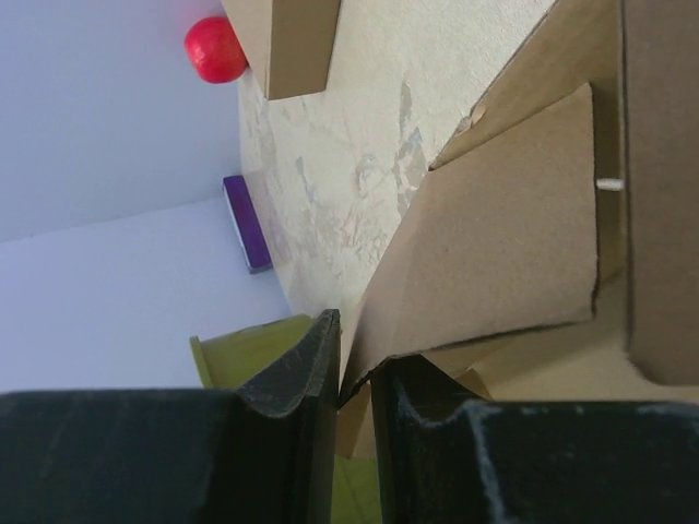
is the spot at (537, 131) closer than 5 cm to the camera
Nope.

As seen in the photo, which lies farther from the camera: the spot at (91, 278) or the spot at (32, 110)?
The spot at (91, 278).

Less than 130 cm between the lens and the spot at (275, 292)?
Yep.

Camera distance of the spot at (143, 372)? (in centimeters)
Around 72.5 cm.

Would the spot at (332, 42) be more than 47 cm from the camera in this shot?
Nope.

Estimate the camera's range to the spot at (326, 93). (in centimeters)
Around 36.5 cm.

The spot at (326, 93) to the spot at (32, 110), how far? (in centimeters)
Around 44.9 cm.

